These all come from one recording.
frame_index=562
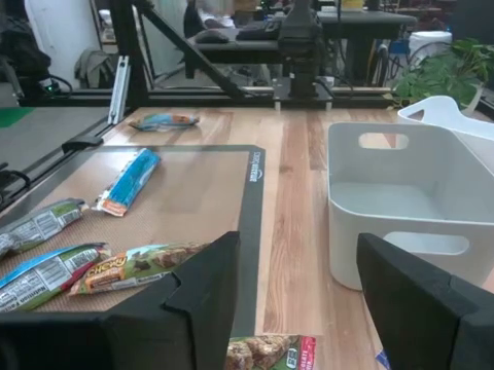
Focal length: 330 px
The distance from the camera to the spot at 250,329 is 24.8 cm.
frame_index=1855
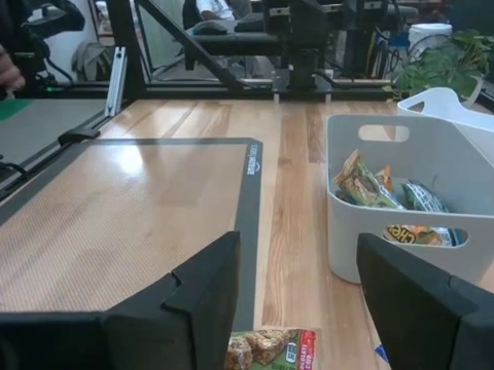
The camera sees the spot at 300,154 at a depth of 48.8 cm.
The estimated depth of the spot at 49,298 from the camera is 27.3 cm.
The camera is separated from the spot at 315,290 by 27.1 cm.
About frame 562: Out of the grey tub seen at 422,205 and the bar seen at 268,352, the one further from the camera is the grey tub.
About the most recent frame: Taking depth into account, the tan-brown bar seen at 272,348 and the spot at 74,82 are 82.2 cm apart.
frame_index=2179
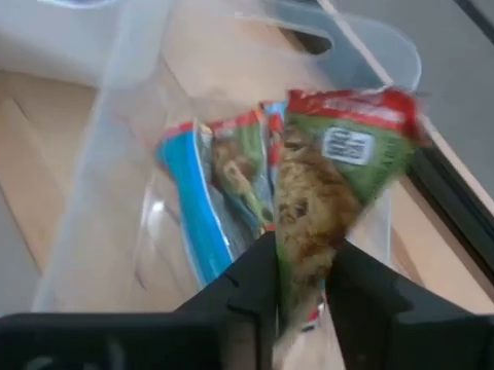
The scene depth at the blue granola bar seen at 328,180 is 7.4 cm.
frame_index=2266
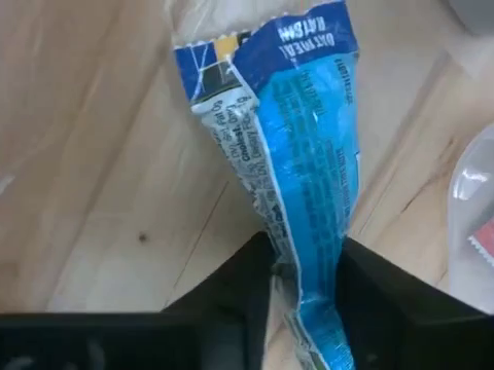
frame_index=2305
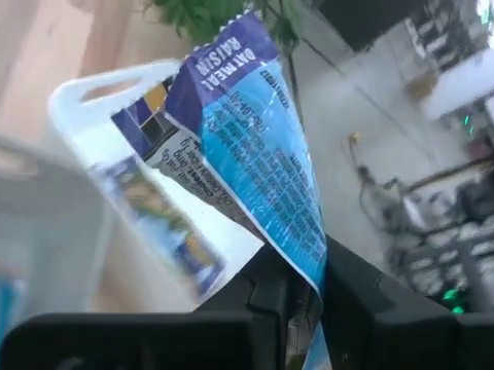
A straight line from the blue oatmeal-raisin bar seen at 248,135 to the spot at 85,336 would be 5.3 cm long.
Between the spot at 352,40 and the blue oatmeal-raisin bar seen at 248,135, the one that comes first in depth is the blue oatmeal-raisin bar seen at 248,135.
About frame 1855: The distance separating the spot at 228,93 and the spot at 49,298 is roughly 55.9 cm.
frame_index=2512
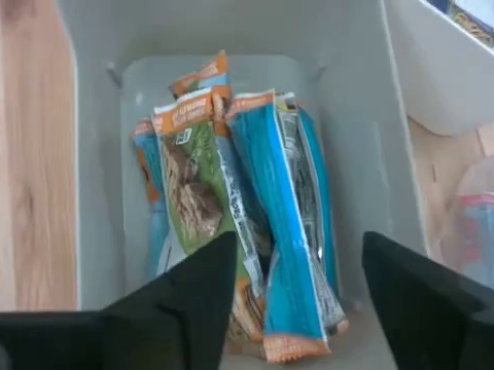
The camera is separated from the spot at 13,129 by 20.4 cm.
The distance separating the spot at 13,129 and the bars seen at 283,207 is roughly 16.6 cm.
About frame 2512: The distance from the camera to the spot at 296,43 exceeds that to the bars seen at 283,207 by 5.2 cm.
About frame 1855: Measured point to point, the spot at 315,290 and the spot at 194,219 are 15.1 cm apart.
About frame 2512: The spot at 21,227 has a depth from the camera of 19.3 cm.
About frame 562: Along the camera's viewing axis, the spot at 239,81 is 76.9 cm out.
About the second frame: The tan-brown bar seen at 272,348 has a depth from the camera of 20.4 cm.
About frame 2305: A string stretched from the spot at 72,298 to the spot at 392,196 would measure 344.9 cm.
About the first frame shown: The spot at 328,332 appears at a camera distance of 24.3 cm.
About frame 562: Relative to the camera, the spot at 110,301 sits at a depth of 27.7 cm.
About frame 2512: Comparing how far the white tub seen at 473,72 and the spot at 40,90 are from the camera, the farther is the spot at 40,90.
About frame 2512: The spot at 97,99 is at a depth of 17.1 cm.
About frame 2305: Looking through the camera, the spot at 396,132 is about 390.9 cm away.
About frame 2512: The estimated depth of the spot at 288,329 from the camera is 15.4 cm.
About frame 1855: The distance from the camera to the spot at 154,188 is 41.9 cm.
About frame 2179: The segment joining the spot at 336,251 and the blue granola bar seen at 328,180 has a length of 1.8 cm.
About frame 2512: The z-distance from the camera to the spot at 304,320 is 15.3 cm.
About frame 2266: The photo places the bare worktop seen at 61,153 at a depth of 8.2 cm.
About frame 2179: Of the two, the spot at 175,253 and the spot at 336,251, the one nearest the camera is the spot at 336,251.
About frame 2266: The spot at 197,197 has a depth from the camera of 9.7 cm.
